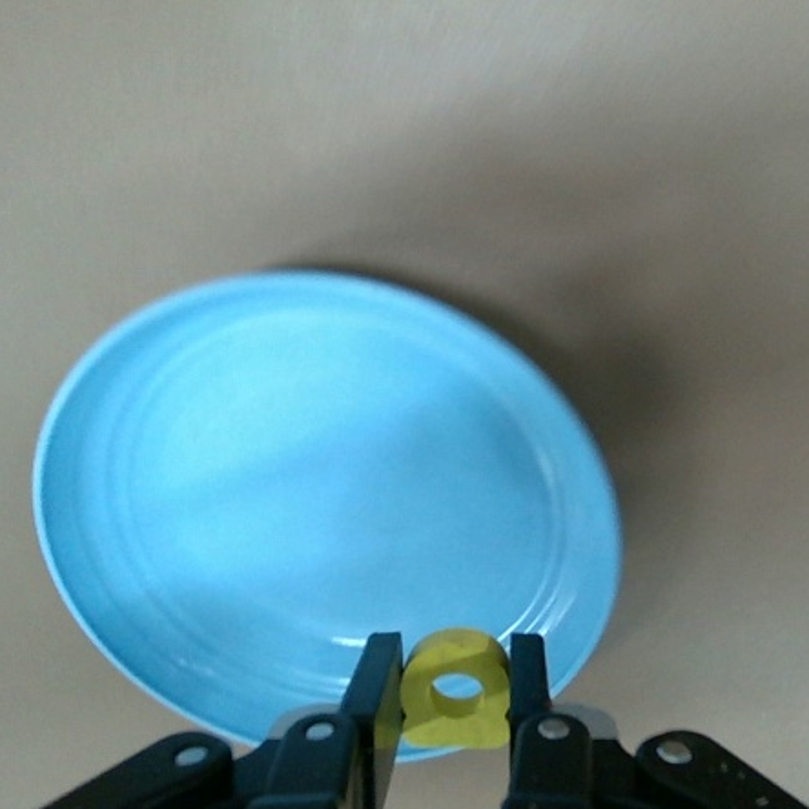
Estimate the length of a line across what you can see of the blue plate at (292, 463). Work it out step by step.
True size ≈ 19.0 cm
Edges: (42, 545), (595, 449)
Apparent size = √((595 - 42)² + (545 - 449)²) = 561 px
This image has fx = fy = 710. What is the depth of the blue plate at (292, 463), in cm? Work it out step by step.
Depth = focal length × true size / apparent size = 710 × 19.0 / 561 = 24.0 cm
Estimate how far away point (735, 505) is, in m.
0.258
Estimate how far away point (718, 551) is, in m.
0.267
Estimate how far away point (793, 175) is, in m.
0.211
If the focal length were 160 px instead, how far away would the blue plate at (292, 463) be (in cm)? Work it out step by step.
Depth = focal length × true size / apparent size = 160 × 19.0 / 561 = 5.4 cm
